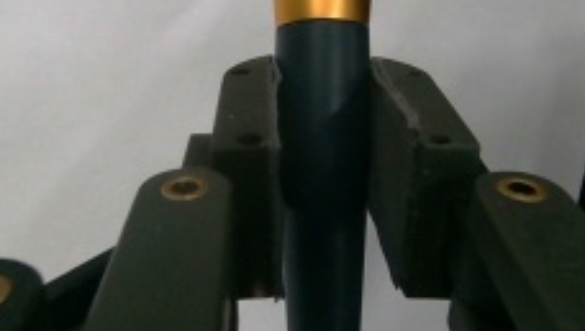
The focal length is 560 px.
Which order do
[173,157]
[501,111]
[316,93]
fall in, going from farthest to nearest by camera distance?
1. [501,111]
2. [173,157]
3. [316,93]

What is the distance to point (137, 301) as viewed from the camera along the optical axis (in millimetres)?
55

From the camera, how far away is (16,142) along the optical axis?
210mm

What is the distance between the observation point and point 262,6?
27.5 cm

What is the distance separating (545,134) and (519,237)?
0.721 feet

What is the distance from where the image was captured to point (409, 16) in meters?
0.292

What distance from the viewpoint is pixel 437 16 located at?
11.67 inches

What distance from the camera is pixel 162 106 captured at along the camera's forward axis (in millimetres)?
231

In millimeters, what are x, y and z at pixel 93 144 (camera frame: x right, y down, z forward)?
(-77, -8, 216)

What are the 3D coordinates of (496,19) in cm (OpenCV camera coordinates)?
(11.2, -8.0, 30.5)

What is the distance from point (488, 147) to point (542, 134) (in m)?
0.032

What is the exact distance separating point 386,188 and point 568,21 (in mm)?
282

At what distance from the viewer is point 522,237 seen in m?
0.064

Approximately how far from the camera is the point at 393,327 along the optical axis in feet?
0.645

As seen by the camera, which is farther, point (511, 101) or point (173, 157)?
point (511, 101)

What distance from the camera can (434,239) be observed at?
0.081 meters

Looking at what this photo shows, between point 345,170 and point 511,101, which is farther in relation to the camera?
point 511,101

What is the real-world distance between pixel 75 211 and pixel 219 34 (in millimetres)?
108

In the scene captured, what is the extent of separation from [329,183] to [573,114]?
0.746ft

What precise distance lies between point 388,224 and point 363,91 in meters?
0.022

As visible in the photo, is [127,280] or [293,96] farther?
[293,96]

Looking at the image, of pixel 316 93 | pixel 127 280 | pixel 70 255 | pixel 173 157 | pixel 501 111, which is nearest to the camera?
pixel 127 280

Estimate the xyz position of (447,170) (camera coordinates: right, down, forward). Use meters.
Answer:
(0.021, 0.001, 0.076)
